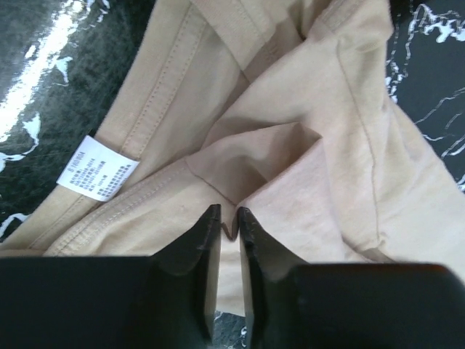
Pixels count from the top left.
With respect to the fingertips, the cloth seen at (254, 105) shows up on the right side of the frame.
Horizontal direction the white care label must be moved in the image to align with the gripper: right.
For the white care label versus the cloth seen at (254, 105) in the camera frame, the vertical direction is down.
